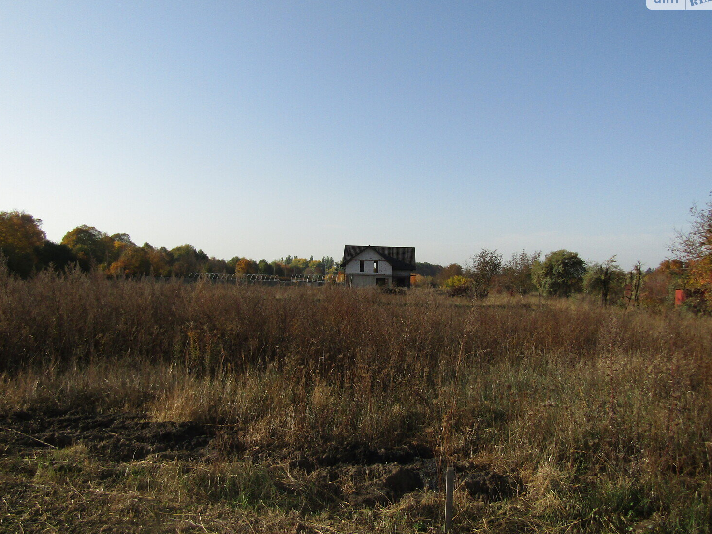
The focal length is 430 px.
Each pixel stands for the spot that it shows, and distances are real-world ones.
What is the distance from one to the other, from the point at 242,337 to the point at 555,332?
653 centimetres

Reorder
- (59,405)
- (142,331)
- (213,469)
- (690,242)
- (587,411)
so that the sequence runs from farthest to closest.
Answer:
(690,242), (142,331), (59,405), (587,411), (213,469)

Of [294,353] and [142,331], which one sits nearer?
[294,353]

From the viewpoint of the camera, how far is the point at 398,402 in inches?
216

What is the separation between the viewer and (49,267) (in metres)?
9.22

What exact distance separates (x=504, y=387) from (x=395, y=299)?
508cm

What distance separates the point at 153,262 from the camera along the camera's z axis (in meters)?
47.2

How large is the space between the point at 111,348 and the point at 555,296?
25175 mm

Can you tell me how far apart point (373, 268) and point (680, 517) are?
49.3m

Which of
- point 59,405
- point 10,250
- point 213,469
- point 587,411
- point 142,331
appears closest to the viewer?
point 213,469

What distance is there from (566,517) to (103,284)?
9157 mm

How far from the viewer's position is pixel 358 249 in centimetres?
5324

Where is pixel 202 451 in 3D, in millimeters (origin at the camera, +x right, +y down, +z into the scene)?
(-1480, 1782, 4102)

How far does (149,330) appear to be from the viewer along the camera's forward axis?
317 inches

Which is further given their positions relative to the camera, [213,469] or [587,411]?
[587,411]

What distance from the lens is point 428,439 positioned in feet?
14.8

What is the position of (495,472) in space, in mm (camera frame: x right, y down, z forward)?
(1229, 1824, 3803)

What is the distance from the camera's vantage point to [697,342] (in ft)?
26.8

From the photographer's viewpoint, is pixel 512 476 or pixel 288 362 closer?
pixel 512 476

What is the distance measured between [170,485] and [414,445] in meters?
2.34

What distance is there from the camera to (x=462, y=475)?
376 cm

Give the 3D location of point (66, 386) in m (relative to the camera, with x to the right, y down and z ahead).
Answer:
(-3.79, 1.58, 5.57)

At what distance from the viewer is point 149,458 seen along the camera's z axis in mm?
3927
